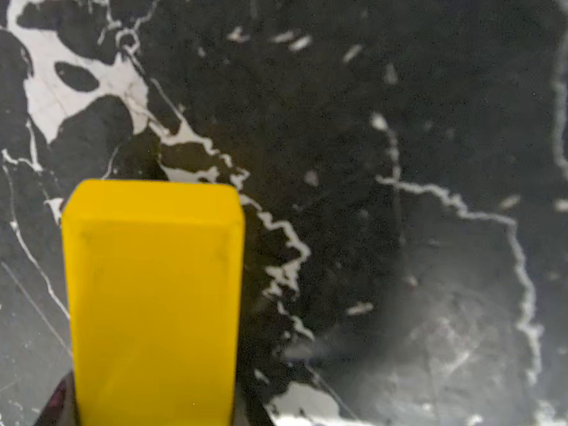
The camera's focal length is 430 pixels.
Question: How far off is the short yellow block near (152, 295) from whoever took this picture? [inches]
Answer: 2.6

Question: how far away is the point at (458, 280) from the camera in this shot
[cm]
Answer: 8.7

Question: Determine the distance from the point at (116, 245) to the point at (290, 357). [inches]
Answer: 1.9

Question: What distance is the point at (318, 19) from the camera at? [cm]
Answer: 7.0

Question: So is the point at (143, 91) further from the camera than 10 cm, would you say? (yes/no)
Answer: No.

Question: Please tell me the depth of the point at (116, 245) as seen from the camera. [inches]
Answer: 2.4

